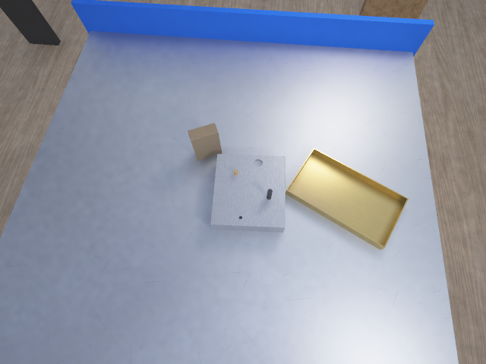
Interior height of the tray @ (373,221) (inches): 0.9 inches
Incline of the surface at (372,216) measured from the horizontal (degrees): 0 degrees
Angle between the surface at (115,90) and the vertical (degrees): 90 degrees
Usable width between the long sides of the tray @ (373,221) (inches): 5.5 inches
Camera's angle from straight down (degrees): 23 degrees
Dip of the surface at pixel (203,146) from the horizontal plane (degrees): 90 degrees
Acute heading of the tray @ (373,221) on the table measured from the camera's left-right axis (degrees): 34 degrees
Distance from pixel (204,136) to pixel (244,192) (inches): 6.6 inches
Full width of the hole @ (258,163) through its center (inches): 0.9 inches
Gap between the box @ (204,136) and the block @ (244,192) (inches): 0.9 inches
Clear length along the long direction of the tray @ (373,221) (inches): 10.2 inches
